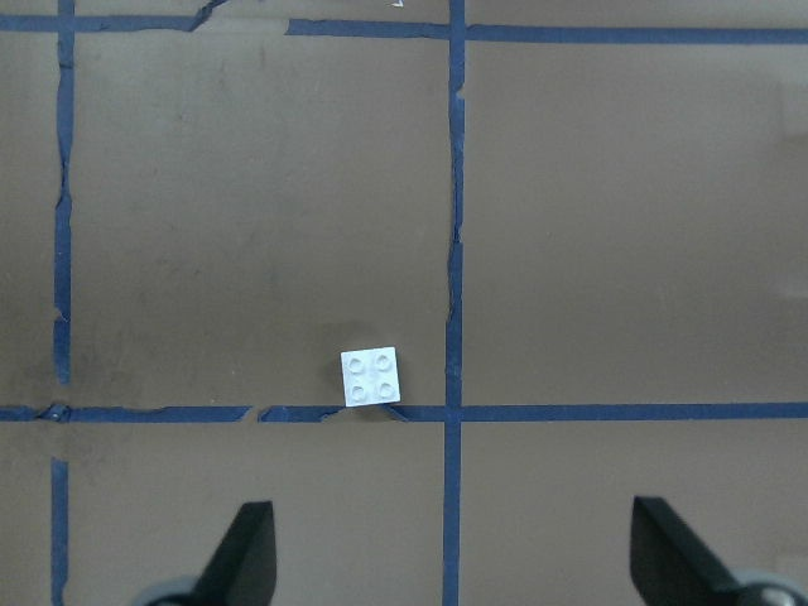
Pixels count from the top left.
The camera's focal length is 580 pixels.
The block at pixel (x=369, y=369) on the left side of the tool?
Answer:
Yes
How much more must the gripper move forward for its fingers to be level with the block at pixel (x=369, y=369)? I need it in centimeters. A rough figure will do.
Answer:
Roughly 18 cm.
